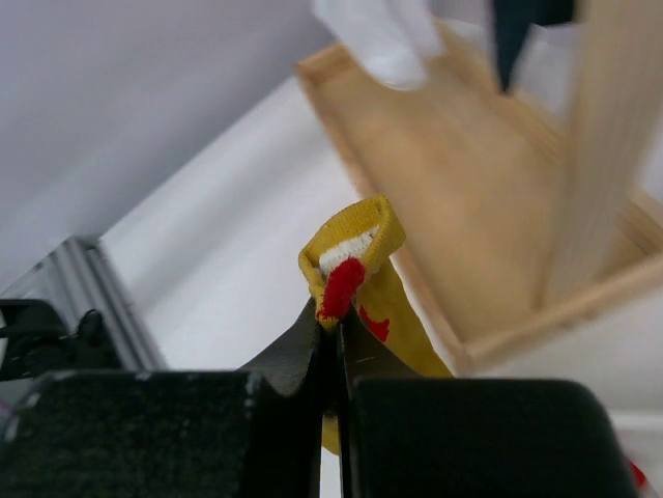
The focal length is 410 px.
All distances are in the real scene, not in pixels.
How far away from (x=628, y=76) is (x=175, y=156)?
739 mm

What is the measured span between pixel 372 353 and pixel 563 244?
23.0 cm

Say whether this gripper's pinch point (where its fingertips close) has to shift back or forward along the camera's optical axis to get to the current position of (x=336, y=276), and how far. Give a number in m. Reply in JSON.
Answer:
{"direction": "back", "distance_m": 0.040}

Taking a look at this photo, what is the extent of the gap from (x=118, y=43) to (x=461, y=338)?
64.5cm

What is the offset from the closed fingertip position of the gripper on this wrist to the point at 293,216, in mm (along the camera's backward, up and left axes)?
(-419, 67, 58)

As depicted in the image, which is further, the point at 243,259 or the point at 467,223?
the point at 243,259

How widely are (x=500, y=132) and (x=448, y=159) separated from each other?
3.00 inches

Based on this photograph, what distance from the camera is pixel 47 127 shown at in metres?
0.615

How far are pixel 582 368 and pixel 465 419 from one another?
39.6 centimetres

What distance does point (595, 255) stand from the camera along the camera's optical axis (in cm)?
29.6

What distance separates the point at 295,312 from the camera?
1.594 feet

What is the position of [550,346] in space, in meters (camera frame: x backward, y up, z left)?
(-0.373, -0.087, -0.199)

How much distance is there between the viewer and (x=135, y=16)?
60.6 centimetres

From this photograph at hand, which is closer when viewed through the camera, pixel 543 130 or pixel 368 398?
pixel 368 398

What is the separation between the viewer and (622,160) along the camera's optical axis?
215 millimetres

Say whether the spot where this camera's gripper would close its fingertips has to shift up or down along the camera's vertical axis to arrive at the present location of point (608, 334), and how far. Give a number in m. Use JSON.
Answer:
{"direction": "down", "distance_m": 0.058}

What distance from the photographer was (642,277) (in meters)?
0.331

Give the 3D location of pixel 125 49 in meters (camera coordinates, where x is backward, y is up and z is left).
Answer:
(-0.621, 0.314, 0.326)

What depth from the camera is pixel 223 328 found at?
50.9 centimetres

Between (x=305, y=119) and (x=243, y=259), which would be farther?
(x=305, y=119)

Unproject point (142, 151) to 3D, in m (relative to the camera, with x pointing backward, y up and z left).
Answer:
(-0.722, 0.179, 0.347)

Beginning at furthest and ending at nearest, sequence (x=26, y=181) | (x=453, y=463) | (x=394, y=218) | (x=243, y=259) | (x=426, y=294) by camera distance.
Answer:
1. (x=26, y=181)
2. (x=243, y=259)
3. (x=426, y=294)
4. (x=394, y=218)
5. (x=453, y=463)

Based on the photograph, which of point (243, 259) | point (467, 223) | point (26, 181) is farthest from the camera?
point (26, 181)

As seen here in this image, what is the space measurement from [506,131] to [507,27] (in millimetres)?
196

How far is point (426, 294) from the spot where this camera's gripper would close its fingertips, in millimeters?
255

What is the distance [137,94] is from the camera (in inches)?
26.17

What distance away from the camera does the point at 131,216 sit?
69.0 centimetres
